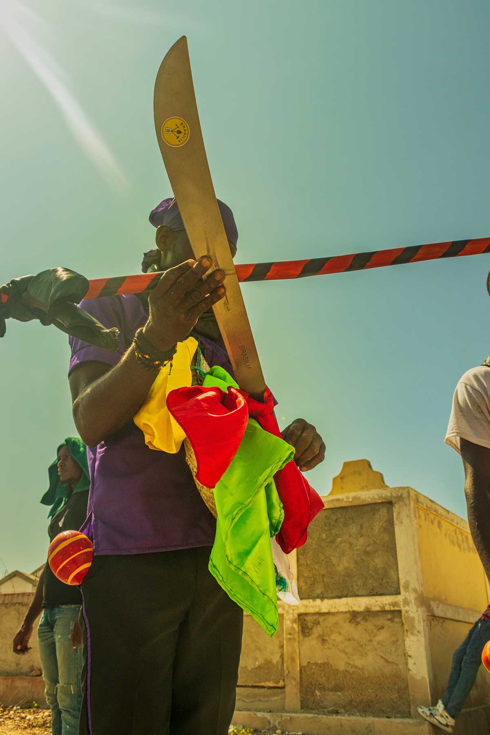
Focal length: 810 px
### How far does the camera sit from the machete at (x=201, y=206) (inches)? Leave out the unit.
47.3

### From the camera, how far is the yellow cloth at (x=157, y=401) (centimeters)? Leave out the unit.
130.0

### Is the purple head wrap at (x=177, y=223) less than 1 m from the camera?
no

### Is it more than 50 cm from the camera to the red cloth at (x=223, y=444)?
yes

